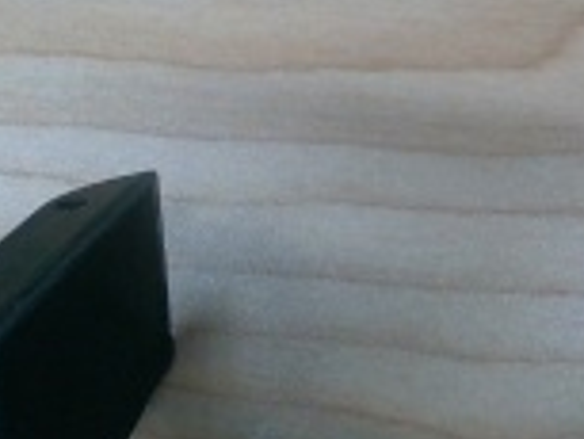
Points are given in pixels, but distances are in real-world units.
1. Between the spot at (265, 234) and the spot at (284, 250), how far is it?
about 0.4 cm
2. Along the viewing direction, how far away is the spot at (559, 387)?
about 12.4 cm
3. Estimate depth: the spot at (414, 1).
about 15.3 cm
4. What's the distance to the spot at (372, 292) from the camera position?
about 13.5 cm
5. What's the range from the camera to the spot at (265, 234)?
about 14.2 cm
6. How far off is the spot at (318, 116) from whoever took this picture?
about 14.7 cm
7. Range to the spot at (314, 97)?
about 14.9 cm
